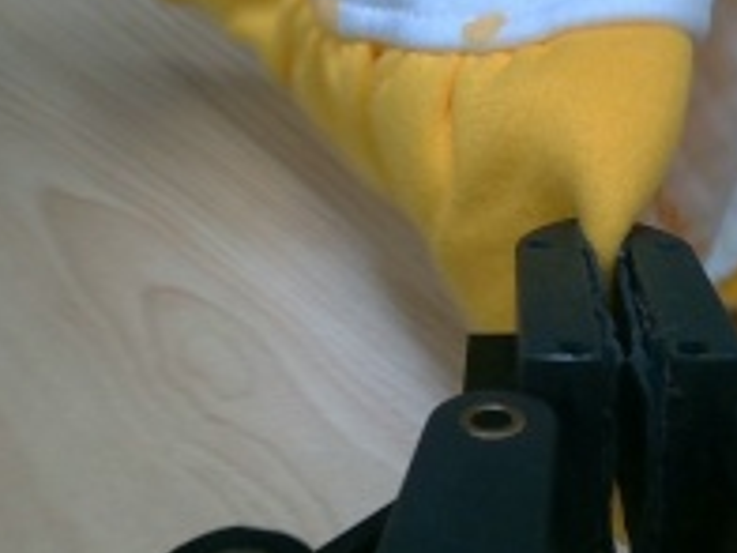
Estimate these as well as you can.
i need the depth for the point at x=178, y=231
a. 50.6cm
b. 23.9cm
b.

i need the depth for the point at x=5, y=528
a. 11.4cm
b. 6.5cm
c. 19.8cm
c.

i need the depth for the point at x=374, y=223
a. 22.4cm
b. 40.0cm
a.

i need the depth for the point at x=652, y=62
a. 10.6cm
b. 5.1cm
a.

